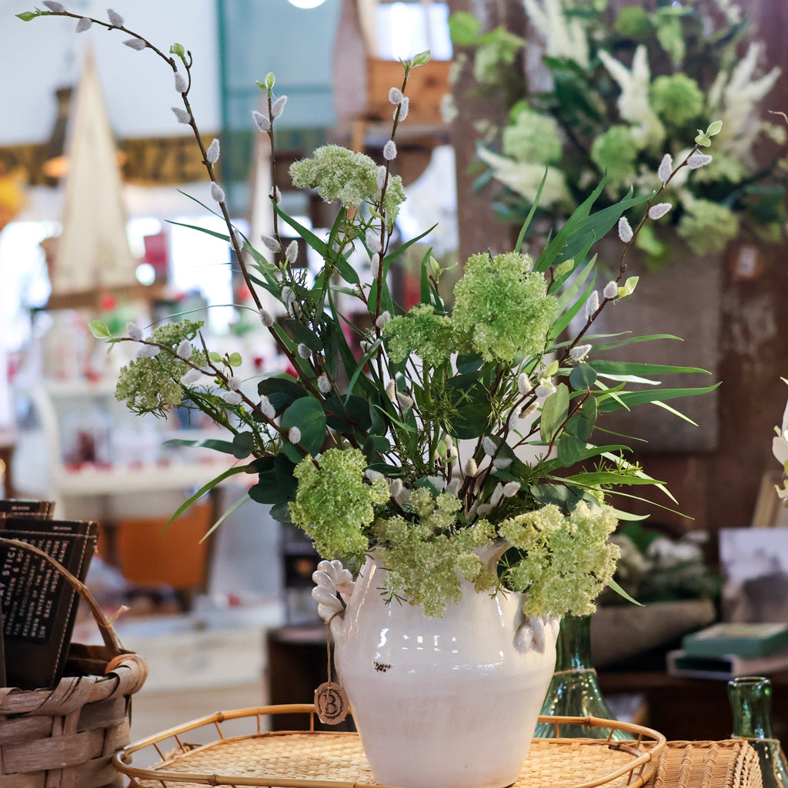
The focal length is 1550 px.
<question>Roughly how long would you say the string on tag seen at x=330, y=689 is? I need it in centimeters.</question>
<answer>It's about 11.5 centimeters long.</answer>
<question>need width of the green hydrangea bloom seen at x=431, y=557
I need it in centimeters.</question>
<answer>My estimate is 12.4 centimeters.</answer>
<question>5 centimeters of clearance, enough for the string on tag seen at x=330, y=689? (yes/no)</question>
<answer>yes</answer>
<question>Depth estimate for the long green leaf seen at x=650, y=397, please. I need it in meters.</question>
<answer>The camera is 1.493 meters from the long green leaf seen at x=650, y=397.</answer>
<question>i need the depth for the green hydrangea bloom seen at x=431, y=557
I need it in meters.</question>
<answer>Roughly 1.443 meters from the viewpoint.</answer>
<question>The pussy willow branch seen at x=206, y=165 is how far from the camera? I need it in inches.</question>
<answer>Estimated at 56.3 inches.</answer>
